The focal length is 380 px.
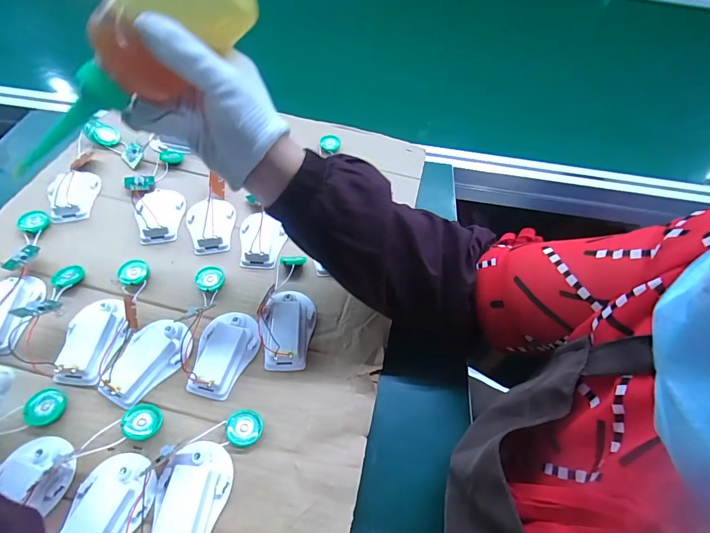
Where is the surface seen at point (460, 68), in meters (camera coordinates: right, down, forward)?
(0.366, -0.683, 1.318)

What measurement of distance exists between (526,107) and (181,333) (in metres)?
1.42

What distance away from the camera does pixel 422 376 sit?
34.7cm

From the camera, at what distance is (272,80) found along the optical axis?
1.56m

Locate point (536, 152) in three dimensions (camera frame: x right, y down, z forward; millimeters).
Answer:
(701, -438, 1471)

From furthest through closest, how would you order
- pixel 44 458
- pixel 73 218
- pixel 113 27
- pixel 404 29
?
pixel 404 29 → pixel 73 218 → pixel 44 458 → pixel 113 27

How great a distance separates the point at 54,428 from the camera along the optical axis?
30.1 centimetres

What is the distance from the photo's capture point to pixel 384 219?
0.29 meters

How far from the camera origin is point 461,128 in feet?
5.10

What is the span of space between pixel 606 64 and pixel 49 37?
2162 mm

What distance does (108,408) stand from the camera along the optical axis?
31.5 centimetres

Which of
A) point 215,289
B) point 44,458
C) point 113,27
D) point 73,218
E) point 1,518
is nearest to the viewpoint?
point 1,518

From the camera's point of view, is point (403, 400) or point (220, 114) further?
point (403, 400)

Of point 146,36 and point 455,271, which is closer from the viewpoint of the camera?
point 146,36

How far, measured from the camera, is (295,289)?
1.302 feet

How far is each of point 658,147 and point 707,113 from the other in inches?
6.44

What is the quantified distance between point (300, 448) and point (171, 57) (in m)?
0.29

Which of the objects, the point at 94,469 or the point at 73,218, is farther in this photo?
the point at 73,218

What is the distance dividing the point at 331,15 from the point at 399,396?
1.34m

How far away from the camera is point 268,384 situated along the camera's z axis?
0.34 meters

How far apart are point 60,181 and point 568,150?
153.4 centimetres

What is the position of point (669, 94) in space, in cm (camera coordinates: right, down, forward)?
(106.3, -58.1, 129.0)

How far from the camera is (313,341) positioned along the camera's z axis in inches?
14.35
